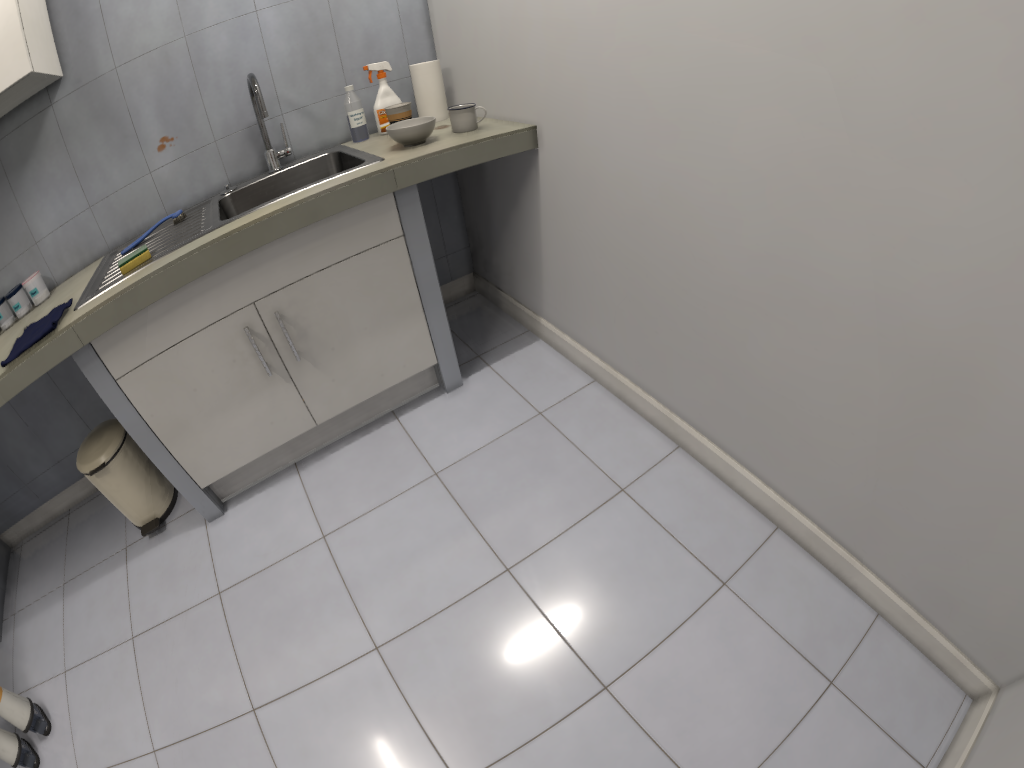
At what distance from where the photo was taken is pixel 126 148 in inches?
39.85

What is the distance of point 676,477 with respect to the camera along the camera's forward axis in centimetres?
130.2

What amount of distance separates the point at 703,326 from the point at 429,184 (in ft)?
4.104

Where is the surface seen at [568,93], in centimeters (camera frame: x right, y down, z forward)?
(14.9, -76.5, 106.0)

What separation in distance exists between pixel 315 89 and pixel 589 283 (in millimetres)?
1173

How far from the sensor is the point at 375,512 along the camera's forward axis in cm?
133.1

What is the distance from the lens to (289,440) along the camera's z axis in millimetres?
1452

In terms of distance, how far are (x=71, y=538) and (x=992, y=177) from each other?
9.526ft

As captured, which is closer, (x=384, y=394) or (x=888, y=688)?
(x=888, y=688)

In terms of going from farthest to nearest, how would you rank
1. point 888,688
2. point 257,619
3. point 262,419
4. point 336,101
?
point 336,101 > point 262,419 > point 257,619 > point 888,688

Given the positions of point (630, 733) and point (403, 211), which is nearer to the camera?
point (630, 733)

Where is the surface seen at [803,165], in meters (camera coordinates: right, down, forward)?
(0.523, -0.392, 0.661)

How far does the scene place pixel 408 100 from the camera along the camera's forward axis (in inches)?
59.53

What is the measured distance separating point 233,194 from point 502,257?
1.053 meters

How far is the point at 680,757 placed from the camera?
0.741m

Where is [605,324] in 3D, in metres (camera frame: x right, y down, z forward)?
(0.297, -0.189, 1.455)

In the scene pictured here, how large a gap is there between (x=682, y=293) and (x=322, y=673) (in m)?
1.333

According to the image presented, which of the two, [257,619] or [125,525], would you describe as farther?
[125,525]

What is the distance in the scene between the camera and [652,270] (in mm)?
1155

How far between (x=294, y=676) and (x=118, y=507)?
3.089 ft

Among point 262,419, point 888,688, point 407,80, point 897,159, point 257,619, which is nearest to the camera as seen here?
point 897,159

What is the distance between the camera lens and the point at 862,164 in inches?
22.06

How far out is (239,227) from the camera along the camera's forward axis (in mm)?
933
